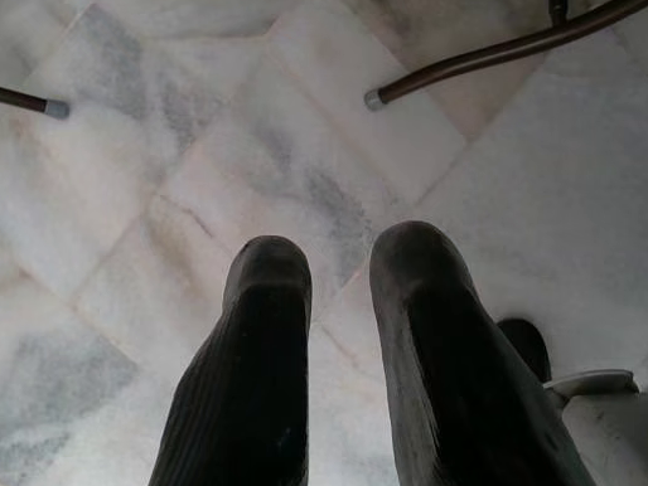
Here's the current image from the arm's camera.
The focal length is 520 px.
* **d_depth(the point at [87, 202], the point at [272, 243]):** 607 mm
* **viewer distance to the floor located at [87, 185]:** 718 mm
* **the point at [349, 170] range from camera:** 692 mm
* **camera-nearest of the point at [483, 322] and the point at [53, 364]:** the point at [483, 322]
